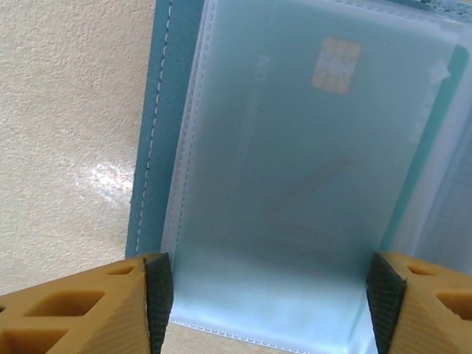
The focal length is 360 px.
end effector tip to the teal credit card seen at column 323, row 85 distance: 49 mm.
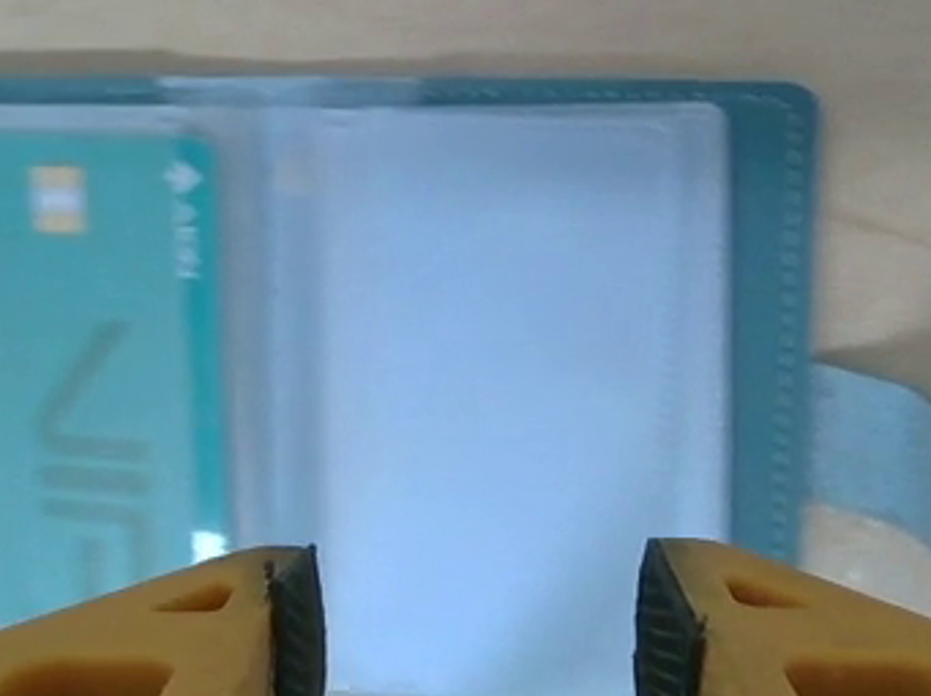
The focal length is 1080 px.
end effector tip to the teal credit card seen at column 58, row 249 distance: 110 mm.
